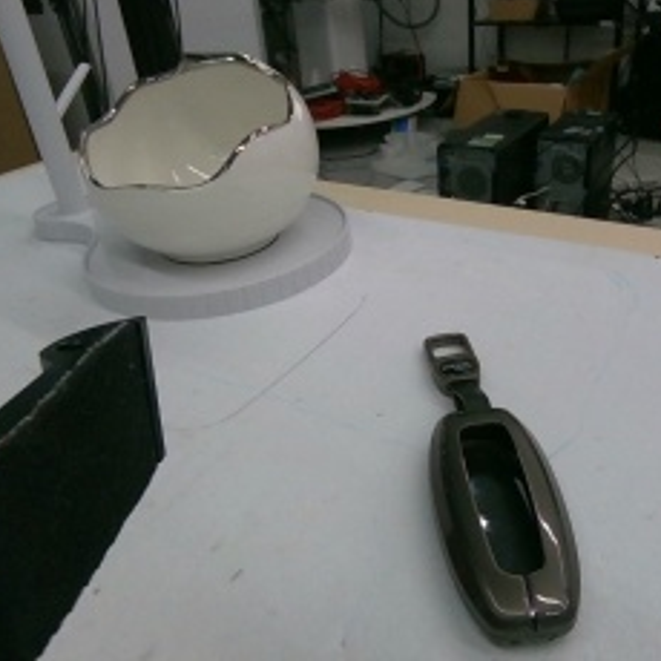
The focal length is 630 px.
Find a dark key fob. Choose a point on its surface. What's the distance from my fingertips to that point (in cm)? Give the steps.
Where the fingertips would meet: pixel (436, 352), depth ≈ 11.2 cm
Dark key fob: pixel (504, 524), depth ≈ 19.7 cm
Forward = object depth - fingertip depth = 19.7 - 11.2 = 8.5 cm
Right of the fingertips ≈ 2.8 cm
Down from the fingertips ≈ 6.0 cm
Straight-line distance = √(forward² + right² + down²) = √(8.5² + 2.8² + 6.0²) = 10.8 cm
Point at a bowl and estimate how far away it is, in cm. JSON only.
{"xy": [199, 153], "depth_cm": 41.3}
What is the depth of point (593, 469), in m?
0.226
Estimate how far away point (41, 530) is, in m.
0.064
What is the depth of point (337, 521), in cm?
21.4
